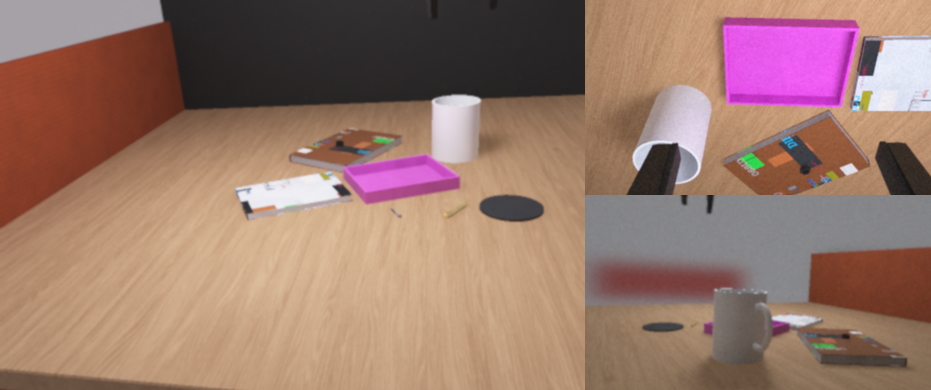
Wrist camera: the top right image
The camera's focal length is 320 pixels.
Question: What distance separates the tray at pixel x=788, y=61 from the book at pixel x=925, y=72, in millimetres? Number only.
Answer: 192

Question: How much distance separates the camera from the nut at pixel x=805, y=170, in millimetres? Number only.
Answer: 594

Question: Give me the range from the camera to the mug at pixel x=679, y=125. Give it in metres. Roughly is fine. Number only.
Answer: 0.43

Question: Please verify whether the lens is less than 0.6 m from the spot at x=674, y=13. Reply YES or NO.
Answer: YES

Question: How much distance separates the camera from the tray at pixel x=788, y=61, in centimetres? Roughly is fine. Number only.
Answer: 46

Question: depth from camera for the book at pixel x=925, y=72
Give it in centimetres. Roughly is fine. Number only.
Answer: 46

